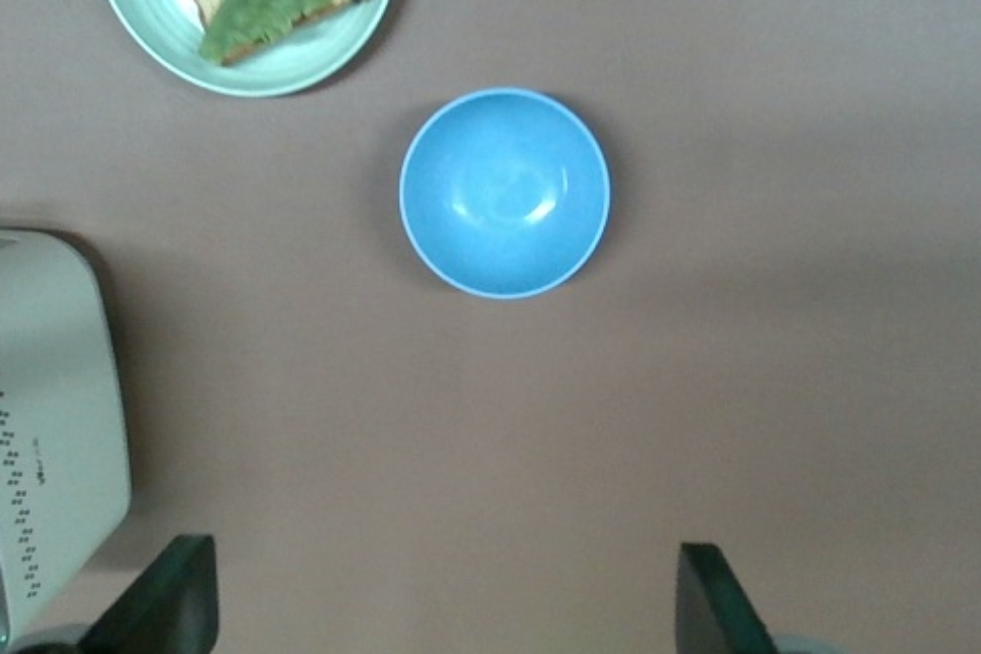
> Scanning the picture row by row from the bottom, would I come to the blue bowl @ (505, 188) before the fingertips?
no
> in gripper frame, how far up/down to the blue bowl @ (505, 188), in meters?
up: 0.098m
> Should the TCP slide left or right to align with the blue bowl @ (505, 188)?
right
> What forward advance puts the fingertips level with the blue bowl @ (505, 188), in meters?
0.381m
